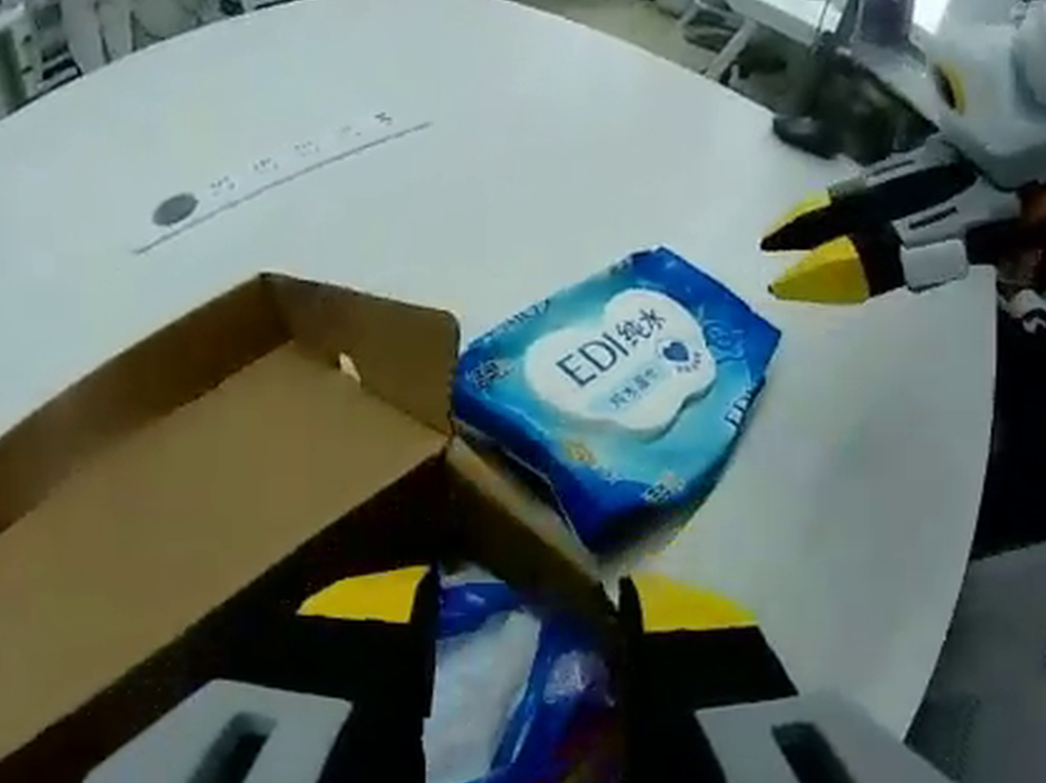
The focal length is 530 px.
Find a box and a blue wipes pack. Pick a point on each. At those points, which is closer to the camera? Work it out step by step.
Box: pixel (264, 454), depth ≈ 17.3 cm
Blue wipes pack: pixel (619, 386), depth ≈ 24.2 cm
Comparison: 17.3 < 24.2
Closer to the camera: box
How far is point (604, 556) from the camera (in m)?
0.226
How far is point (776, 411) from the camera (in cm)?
29.6
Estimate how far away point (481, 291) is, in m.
0.327
